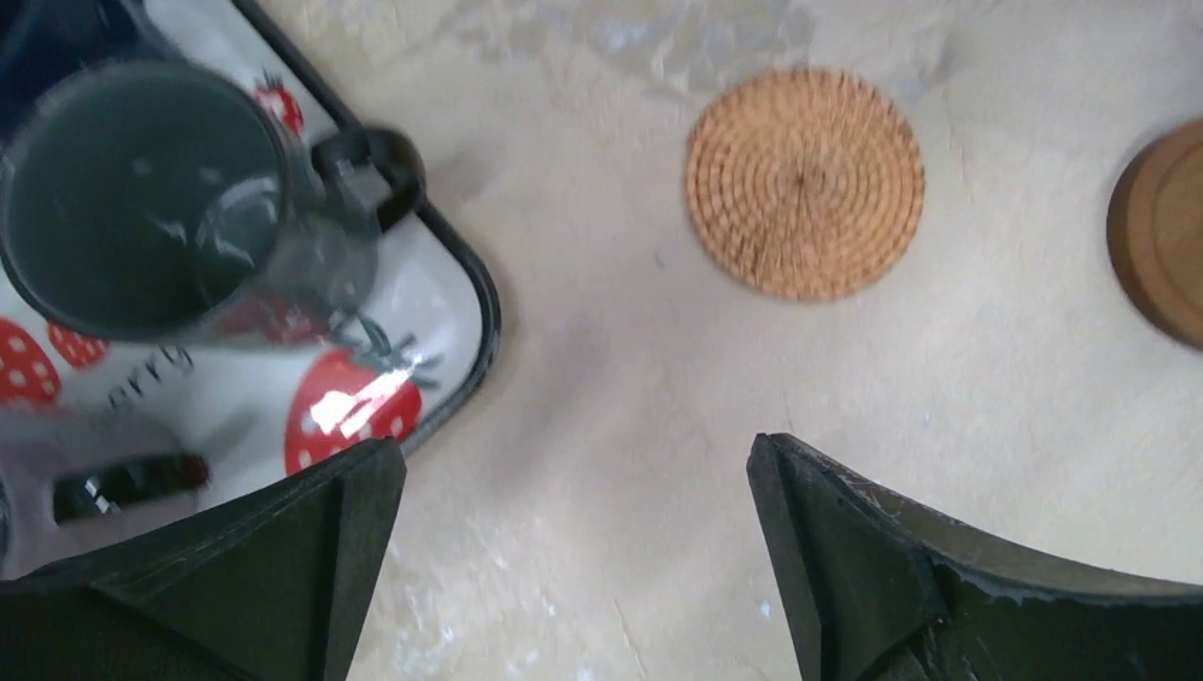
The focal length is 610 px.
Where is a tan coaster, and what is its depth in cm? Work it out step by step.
Location: (803, 170)
Endpoints: (687, 185), (924, 185)
Apparent size = 924 - 687 = 237 px
Physical size ≈ 10.6 cm
Depth = focal length * physical size / apparent size = 610 * 10.6 / 237 = 27.3 cm
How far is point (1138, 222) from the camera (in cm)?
26.3
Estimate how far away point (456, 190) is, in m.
0.28
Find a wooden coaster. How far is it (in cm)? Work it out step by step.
Location: (1155, 216)
Endpoints: (1155, 142), (1155, 324)
Apparent size = 324 - 142 = 182 px
Physical size ≈ 8.0 cm
Depth = focal length * physical size / apparent size = 610 * 8.0 / 182 = 26.8 cm
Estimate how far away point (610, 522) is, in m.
0.26
